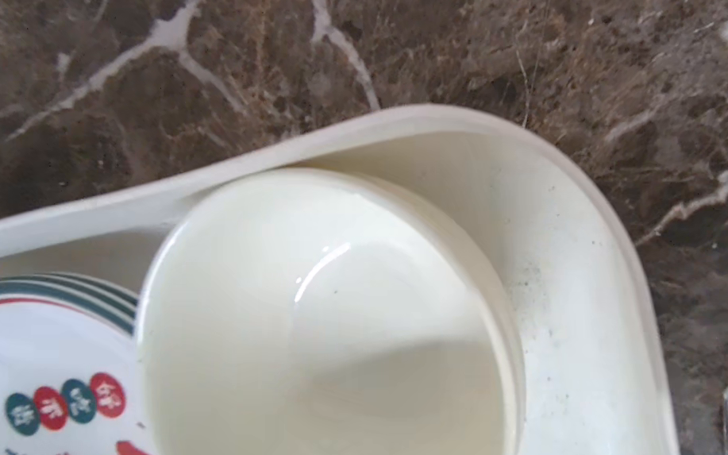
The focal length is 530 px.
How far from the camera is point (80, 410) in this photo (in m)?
0.259

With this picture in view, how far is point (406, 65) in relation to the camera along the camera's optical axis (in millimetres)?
196

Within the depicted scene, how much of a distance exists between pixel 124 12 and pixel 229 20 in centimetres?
5.0

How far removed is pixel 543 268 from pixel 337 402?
87 millimetres

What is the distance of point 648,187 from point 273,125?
14.4 centimetres

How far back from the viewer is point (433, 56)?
19.1 centimetres

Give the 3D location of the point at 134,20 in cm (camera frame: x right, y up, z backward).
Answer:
(-8.9, 8.0, -24.8)

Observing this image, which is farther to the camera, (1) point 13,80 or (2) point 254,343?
(1) point 13,80

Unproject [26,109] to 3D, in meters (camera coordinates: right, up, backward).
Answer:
(-0.144, 0.049, -0.281)

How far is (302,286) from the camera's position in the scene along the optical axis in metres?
0.196

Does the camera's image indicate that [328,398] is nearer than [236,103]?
Yes

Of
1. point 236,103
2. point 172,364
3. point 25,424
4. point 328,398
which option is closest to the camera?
point 172,364

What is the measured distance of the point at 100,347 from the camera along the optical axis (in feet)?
0.789

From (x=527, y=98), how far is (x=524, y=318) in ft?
0.240

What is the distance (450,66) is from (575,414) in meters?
0.125

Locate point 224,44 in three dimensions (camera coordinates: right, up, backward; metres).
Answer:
(-0.052, 0.068, -0.230)

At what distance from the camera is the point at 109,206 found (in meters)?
0.155

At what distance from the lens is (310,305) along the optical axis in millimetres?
200

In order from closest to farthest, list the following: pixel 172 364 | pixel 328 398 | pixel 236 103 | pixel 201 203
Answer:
pixel 201 203 < pixel 172 364 < pixel 328 398 < pixel 236 103

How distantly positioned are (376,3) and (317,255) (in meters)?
0.088

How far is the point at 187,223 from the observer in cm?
15.8

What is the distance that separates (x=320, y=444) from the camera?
0.625 ft

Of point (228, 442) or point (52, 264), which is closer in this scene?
point (228, 442)
